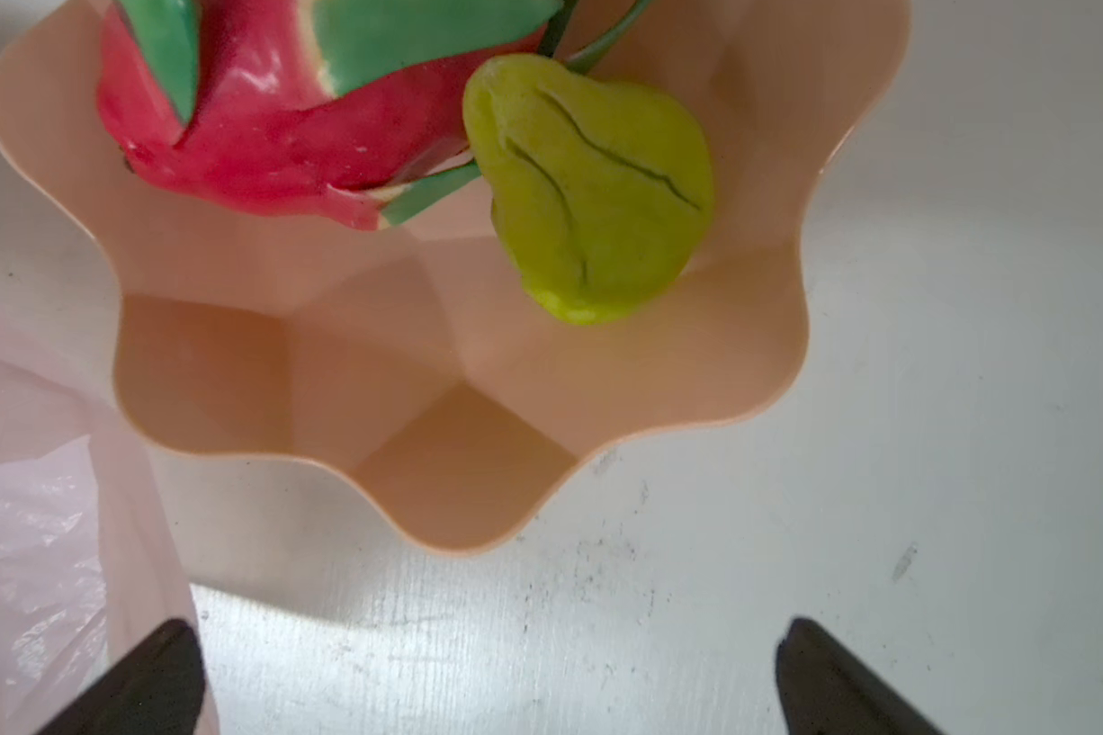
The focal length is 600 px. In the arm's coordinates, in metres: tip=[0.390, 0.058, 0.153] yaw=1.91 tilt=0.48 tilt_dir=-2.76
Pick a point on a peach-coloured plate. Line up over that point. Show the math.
Peach-coloured plate: at (444, 440)
Spot straight below the gripper: (486, 501)
Offset right in the image ≈ -0.014 m
Offset up in the image ≈ 0.014 m
Image right, in the arm's axes = (cos(yaw), sin(yaw)) = (cos(1.91), sin(1.91)) = (-0.333, 0.943)
Image up, in the arm's axes = (-sin(yaw), cos(yaw)) = (-0.943, -0.333)
Move = offset right × image right + offset up × image up = -0.014 × (-0.333, 0.943) + 0.014 × (-0.943, -0.333) = (-0.009, -0.018) m
Goal = tip + move = (0.390, 0.058) + (-0.009, -0.018) = (0.381, 0.040) m
Length of the move = √((-0.009)² + (-0.018)²) = 0.02012 m
Already lined up (within 0.02 m)? 0.02012 ≥ 0.02, so no
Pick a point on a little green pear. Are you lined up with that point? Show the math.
Little green pear: at (592, 187)
Spot straight below the gripper: (486, 501)
Offset right in the image ≈ 0.028 m
Offset up in the image ≈ 0.081 m
Image right, in the arm's axes = (cos(yaw), sin(yaw)) = (cos(1.91), sin(1.91)) = (-0.333, 0.943)
Image up, in the arm's axes = (-sin(yaw), cos(yaw)) = (-0.943, -0.333)
Move = offset right × image right + offset up × image up = 0.028 × (-0.333, 0.943) + 0.081 × (-0.943, -0.333) = (-0.086, -0.001) m
Goal = tip + move = (0.390, 0.058) + (-0.086, -0.001) = (0.304, 0.057) m
Length of the move = √((-0.086)² + (-0.001)²) = 0.086 m
Lined up (within 0.02 m)? 0.086 ≥ 0.02, so no
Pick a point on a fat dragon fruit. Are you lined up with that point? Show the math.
Fat dragon fruit: at (293, 93)
Spot straight below the gripper: (486, 501)
Offset right in the image ≈ -0.044 m
Offset up in the image ≈ 0.098 m
Image right, in the arm's axes = (cos(yaw), sin(yaw)) = (cos(1.91), sin(1.91)) = (-0.333, 0.943)
Image up, in the arm's axes = (-sin(yaw), cos(yaw)) = (-0.943, -0.333)
Move = offset right × image right + offset up × image up = -0.044 × (-0.333, 0.943) + 0.098 × (-0.943, -0.333) = (-0.078, -0.074) m
Goal = tip + move = (0.390, 0.058) + (-0.078, -0.074) = (0.312, -0.016) m
Length of the move = √((-0.078)² + (-0.074)²) = 0.108 m
Lined up (within 0.02 m)? 0.108 ≥ 0.02, so no
